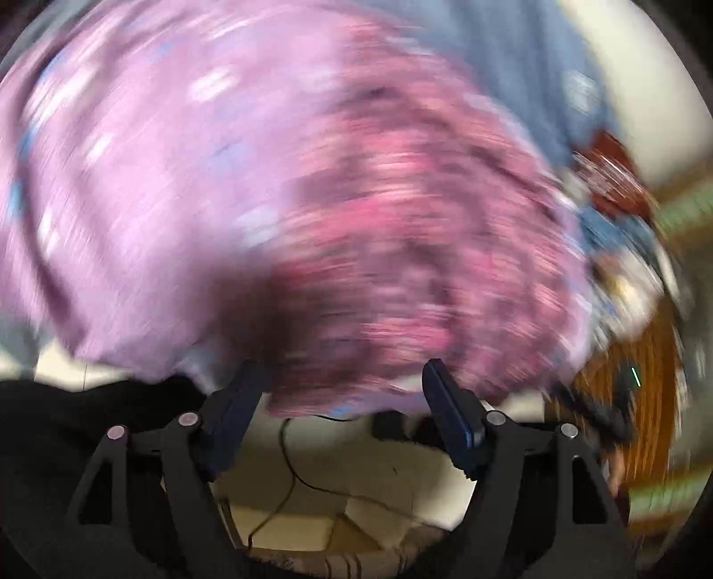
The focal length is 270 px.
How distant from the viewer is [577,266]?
41.1cm

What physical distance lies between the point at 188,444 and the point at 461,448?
0.278 ft

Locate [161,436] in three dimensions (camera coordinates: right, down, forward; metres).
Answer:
(-0.054, 0.044, 0.060)

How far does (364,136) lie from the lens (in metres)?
0.166

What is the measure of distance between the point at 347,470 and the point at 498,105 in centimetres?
100.6

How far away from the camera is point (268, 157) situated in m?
0.128

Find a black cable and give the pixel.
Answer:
(294, 479)

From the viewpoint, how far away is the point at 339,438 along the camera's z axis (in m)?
0.667

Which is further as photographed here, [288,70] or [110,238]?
[288,70]

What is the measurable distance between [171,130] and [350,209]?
0.353 ft

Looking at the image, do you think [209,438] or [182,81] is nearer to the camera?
[209,438]

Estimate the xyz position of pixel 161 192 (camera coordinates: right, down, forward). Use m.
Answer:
(-0.081, -0.044, 0.096)

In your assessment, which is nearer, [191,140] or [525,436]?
[525,436]

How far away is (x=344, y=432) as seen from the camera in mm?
677

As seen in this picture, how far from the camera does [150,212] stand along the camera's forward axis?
0.313 feet

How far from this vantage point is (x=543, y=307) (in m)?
0.275

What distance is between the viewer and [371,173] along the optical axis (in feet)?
0.526

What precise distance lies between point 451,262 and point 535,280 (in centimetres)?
16.6
